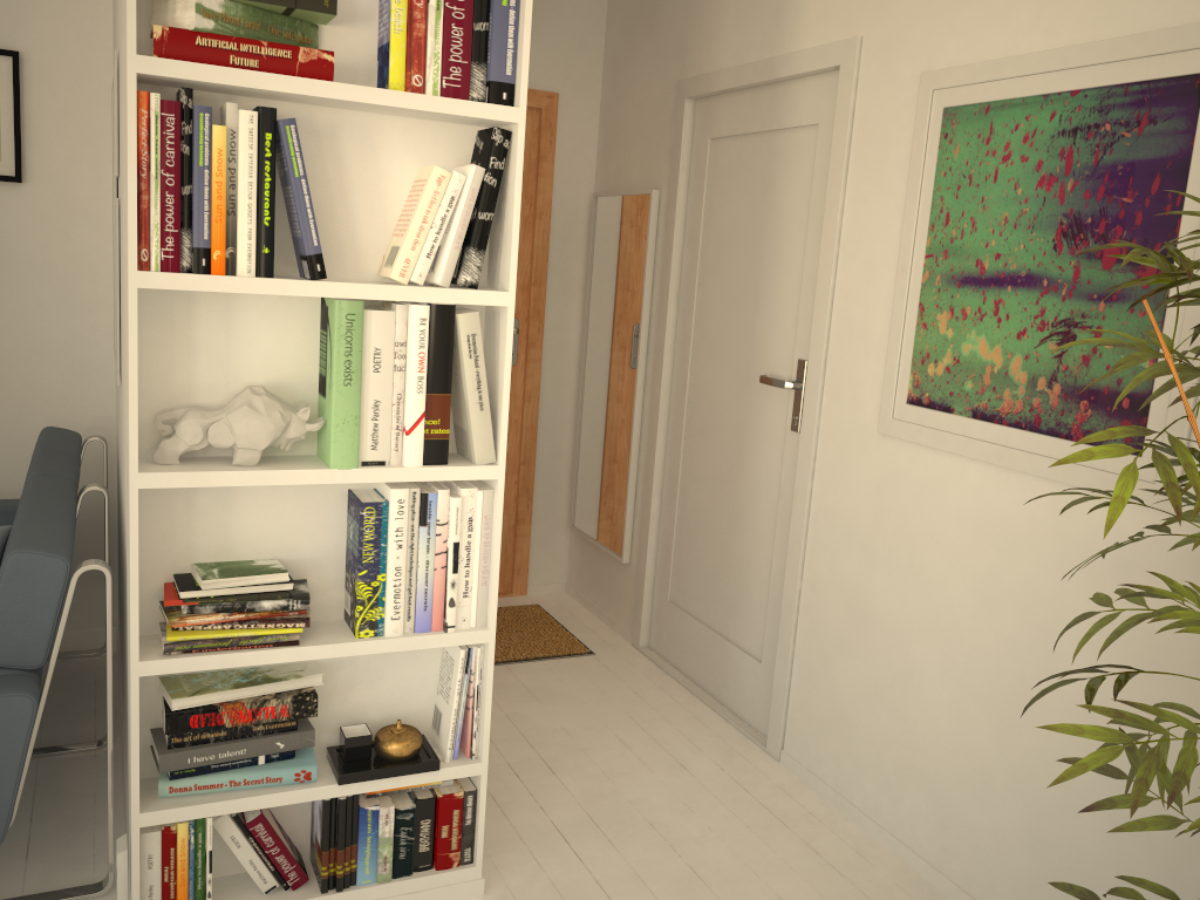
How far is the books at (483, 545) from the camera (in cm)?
228.6
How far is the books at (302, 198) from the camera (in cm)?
198.4
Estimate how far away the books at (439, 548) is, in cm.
224.2
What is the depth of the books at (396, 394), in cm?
214.7
